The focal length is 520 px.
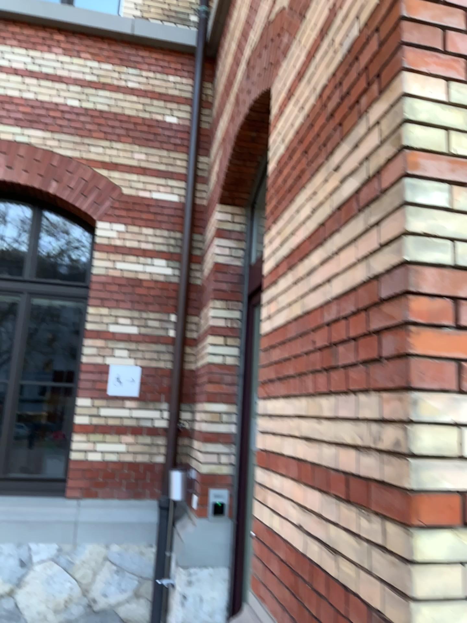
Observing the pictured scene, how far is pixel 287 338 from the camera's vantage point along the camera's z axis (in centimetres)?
199

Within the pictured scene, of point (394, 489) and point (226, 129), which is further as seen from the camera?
point (226, 129)

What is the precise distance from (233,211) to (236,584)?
8.77ft

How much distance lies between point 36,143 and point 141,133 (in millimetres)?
934

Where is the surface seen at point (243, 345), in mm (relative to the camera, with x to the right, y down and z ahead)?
(81, 310, 3959)

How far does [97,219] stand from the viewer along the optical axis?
463 centimetres

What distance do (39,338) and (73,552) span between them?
178cm

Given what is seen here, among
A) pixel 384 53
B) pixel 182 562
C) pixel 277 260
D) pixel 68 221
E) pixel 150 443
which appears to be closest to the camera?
pixel 384 53

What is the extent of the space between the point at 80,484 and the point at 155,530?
28.2 inches

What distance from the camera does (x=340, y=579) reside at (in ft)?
4.44

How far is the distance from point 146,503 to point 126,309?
162cm

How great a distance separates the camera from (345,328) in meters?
1.47

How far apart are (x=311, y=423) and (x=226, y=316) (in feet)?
7.57

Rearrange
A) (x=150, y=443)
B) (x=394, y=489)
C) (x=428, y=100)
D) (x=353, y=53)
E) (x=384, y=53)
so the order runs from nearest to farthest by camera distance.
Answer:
1. (x=394, y=489)
2. (x=428, y=100)
3. (x=384, y=53)
4. (x=353, y=53)
5. (x=150, y=443)

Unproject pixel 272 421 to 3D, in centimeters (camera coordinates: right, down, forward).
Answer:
(15, 45, 202)

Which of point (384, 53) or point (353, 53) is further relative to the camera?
point (353, 53)

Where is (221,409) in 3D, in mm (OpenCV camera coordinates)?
(-81, 748, 3740)

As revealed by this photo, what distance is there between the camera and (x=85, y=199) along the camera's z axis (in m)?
4.65

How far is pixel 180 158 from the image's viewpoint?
16.1ft

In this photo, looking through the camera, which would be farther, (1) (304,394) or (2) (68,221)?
(2) (68,221)

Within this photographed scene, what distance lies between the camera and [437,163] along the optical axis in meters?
1.25

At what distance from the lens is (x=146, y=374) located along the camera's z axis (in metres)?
4.44

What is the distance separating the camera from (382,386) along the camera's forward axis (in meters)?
1.24
